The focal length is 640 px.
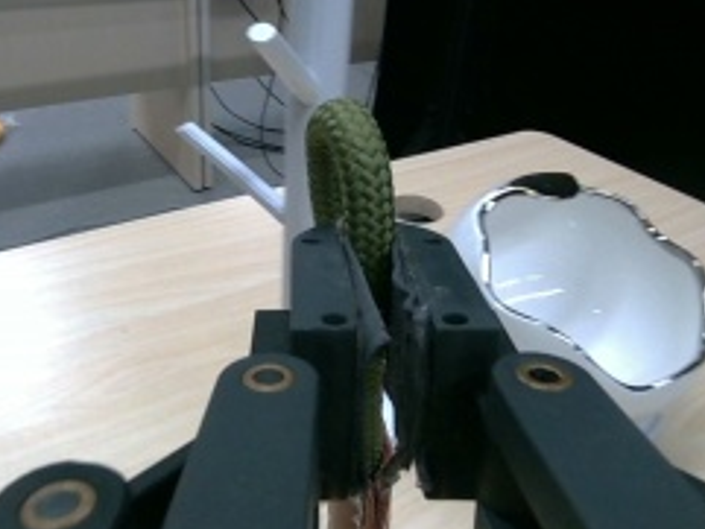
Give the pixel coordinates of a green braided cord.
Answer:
(349, 191)

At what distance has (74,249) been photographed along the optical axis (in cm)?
44.2

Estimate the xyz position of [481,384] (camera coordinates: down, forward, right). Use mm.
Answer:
(15, 81, 16)

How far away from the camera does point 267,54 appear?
161mm

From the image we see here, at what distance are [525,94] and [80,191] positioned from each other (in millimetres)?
1255

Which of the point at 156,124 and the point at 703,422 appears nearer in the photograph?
the point at 703,422

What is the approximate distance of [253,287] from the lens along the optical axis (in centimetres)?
42.7

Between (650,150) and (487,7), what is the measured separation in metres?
0.477

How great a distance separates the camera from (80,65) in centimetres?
148.9

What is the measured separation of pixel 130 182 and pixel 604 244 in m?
1.727

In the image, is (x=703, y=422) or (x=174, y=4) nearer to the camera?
(x=703, y=422)

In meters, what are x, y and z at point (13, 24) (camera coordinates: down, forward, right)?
(-0.536, 1.346, -0.760)

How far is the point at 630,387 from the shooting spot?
0.278 metres

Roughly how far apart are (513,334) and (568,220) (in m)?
0.114

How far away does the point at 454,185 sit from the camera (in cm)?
58.8

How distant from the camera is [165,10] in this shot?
1.535 metres

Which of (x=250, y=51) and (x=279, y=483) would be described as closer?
(x=279, y=483)

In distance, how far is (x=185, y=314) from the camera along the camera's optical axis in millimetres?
397
